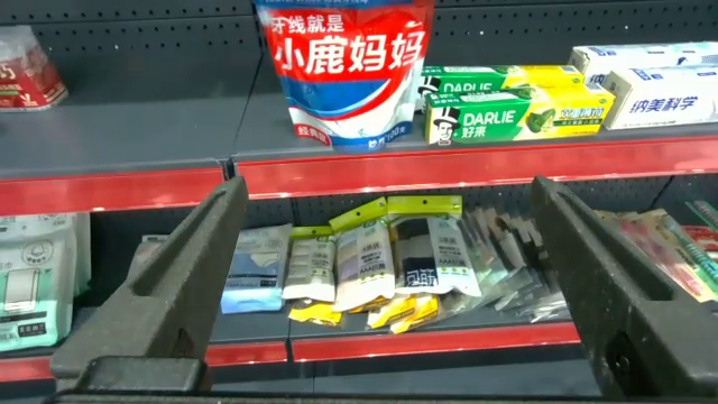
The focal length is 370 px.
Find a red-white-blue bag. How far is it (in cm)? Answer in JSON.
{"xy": [348, 44], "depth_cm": 31.0}
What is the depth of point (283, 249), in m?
0.779
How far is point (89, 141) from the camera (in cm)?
41.4
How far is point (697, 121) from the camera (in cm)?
40.6
